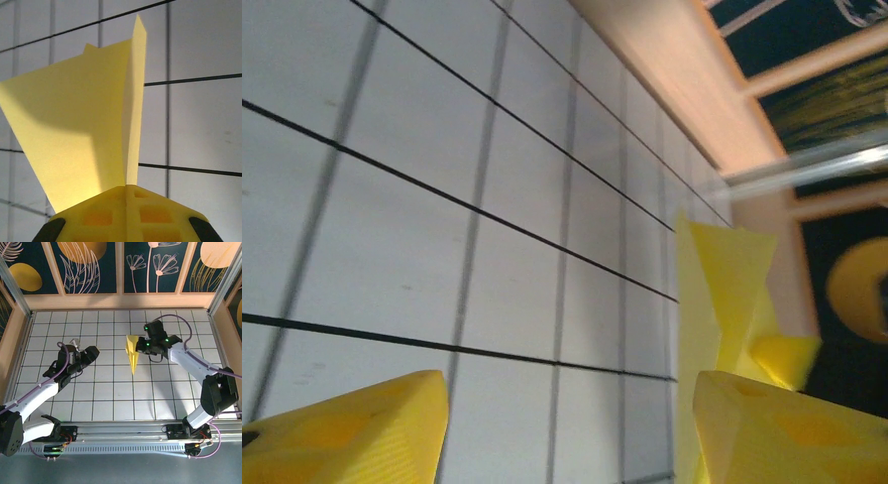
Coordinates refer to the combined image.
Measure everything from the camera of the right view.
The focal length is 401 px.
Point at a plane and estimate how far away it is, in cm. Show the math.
Position in the image: (716, 292)
Opposite edges: (679, 349), (816, 349)
Size in the image = 816 - 679 = 137 px
Physical size ≈ 7.7 cm
Depth = focal length * physical size / size in the image = 401 * 7.7 / 137 = 22.5 cm
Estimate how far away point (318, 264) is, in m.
0.21
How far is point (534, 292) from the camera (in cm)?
32.5
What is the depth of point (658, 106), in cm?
60.8
